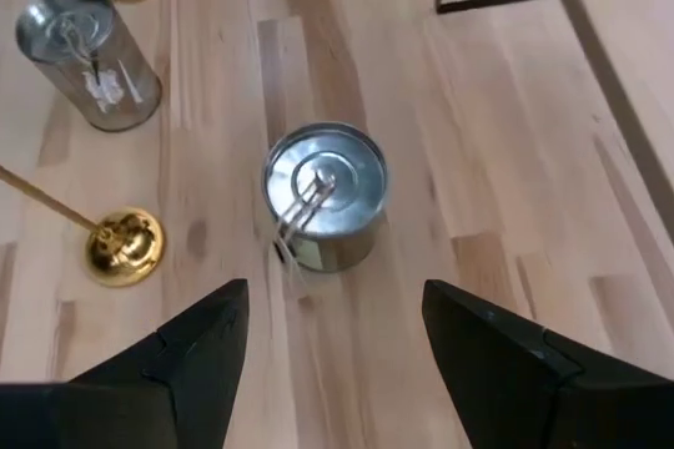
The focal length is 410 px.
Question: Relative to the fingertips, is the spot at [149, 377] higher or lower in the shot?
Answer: lower

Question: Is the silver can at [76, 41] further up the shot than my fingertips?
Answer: yes

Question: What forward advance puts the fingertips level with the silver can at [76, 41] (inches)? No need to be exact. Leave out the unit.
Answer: 9

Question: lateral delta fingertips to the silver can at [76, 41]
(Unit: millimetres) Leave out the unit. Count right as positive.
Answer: -180

